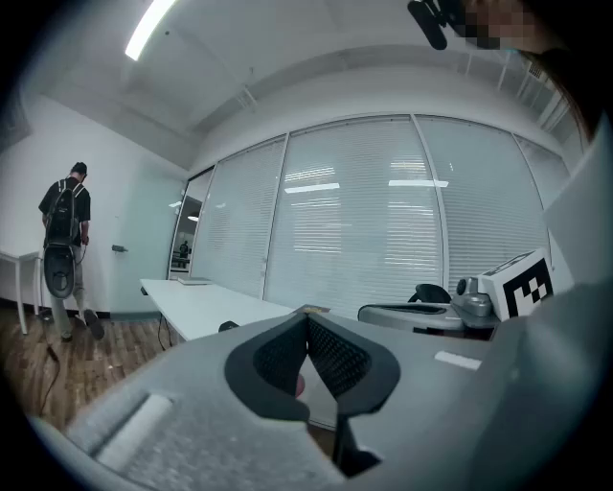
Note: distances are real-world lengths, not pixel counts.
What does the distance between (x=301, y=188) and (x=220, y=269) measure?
1022 millimetres

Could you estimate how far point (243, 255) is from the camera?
113.7 centimetres

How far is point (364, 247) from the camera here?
81.7 cm

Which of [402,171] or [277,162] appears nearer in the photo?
[402,171]

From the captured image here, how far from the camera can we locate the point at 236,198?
4.387 feet

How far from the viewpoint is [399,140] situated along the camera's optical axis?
839 mm

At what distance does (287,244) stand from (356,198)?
0.56 m

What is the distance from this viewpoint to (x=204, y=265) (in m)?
1.34

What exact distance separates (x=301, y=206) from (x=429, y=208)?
0.85 metres

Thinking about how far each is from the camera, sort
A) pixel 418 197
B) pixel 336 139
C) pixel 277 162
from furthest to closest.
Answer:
1. pixel 277 162
2. pixel 336 139
3. pixel 418 197

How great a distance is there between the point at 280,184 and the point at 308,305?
94.7 cm

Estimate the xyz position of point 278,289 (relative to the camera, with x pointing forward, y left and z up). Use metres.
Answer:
(0.968, 0.199, -0.318)

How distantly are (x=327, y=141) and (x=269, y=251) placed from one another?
1.03 m

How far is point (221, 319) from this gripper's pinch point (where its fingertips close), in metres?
0.63

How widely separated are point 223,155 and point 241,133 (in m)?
0.39

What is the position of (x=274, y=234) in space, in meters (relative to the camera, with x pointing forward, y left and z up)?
(1.064, 0.243, 0.068)

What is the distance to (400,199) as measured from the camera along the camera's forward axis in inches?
30.76

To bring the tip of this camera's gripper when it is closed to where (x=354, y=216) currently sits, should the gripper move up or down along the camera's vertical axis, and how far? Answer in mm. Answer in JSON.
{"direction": "up", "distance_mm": 225}

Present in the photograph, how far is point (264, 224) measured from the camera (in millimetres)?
1116

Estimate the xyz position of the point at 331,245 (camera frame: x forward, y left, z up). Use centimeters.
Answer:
(89.1, -15.6, -1.6)

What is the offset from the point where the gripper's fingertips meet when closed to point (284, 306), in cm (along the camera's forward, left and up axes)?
(78.6, 15.2, -35.9)

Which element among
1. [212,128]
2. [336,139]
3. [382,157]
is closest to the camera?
[382,157]

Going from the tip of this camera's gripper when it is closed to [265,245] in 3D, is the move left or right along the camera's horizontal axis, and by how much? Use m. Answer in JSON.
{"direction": "left", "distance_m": 0.314}

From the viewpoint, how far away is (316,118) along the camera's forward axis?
1150mm

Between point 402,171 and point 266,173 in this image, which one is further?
point 266,173

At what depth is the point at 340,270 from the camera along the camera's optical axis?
2.767 ft

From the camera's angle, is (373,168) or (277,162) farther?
(277,162)
